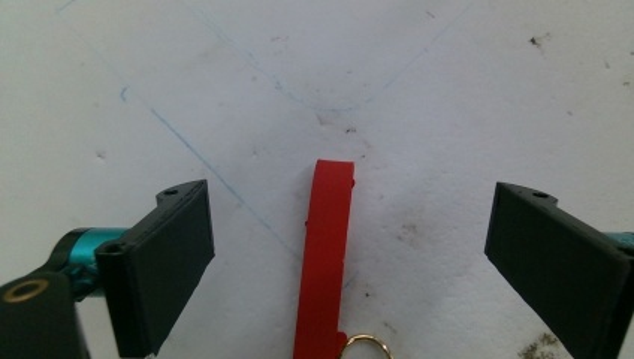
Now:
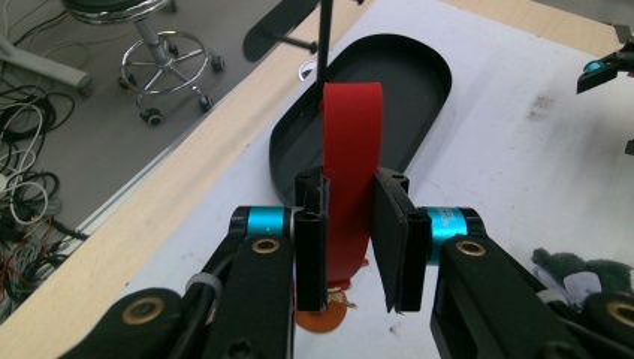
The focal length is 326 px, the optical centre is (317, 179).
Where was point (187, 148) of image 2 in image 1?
out of view
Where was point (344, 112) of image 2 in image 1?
moved
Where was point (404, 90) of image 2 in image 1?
out of view
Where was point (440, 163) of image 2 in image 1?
out of view
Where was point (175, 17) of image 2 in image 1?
out of view
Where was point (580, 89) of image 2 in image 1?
out of view
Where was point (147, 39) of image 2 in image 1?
out of view
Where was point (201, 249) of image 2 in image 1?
out of view
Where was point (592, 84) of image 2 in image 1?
out of view
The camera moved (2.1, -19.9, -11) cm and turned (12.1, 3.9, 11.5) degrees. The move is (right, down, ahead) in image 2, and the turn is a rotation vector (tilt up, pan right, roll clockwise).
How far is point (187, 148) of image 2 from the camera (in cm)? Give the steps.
In image 1: out of view, so can't triangulate
Depth ≈ 42.9 cm
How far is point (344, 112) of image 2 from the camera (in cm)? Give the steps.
In image 1: it moved, so can't triangulate
Depth ≈ 8.8 cm
